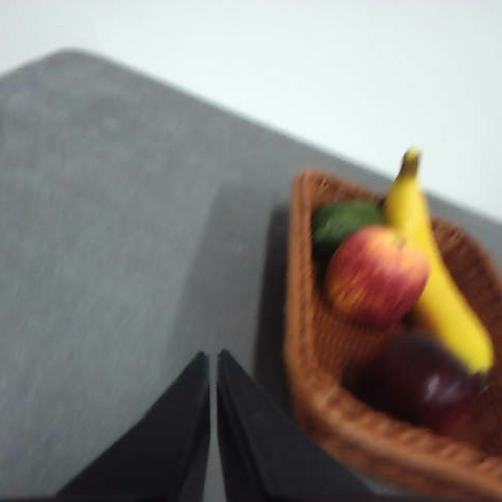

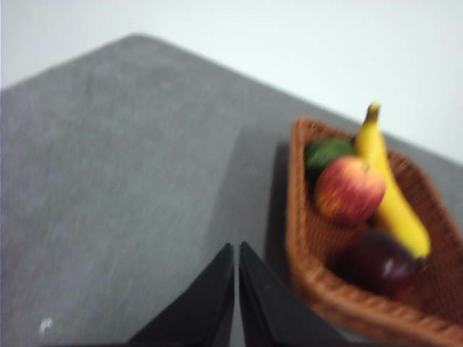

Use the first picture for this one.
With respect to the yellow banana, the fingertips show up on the left side of the frame.
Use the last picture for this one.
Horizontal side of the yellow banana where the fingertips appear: left
